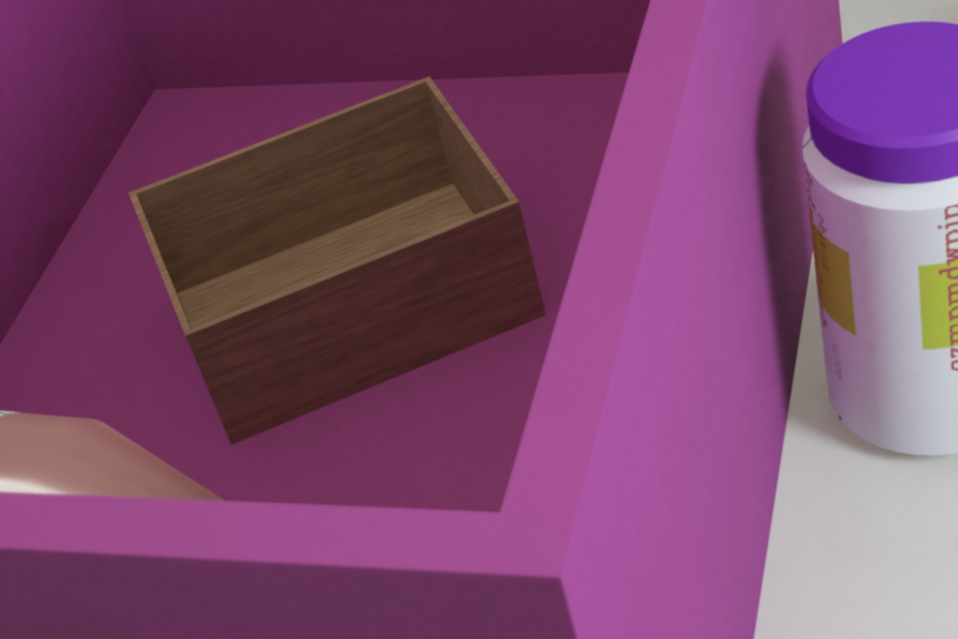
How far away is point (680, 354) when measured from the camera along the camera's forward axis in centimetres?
38.9

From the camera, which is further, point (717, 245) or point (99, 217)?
point (99, 217)

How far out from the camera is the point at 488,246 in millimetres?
576

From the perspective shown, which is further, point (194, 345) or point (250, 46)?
point (250, 46)

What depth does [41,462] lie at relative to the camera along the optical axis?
0.393 metres

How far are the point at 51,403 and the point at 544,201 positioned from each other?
7.40 inches

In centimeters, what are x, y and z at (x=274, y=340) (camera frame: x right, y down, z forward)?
(-6.5, 0.7, 56.7)

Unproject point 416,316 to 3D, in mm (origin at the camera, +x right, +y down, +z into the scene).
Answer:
(-20, -1, 582)

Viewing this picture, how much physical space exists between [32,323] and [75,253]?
4.0 centimetres

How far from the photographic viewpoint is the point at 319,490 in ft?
1.841

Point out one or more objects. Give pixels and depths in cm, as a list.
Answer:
- tray (327, 225): 65.3 cm

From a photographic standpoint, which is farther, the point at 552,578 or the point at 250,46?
the point at 250,46

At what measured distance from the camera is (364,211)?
2.150ft

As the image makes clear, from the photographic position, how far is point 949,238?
1.521 feet

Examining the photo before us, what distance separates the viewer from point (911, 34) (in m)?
0.481

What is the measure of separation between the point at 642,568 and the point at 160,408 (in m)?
0.288

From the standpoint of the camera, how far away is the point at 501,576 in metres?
0.299

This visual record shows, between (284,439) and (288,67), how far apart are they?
21.0cm
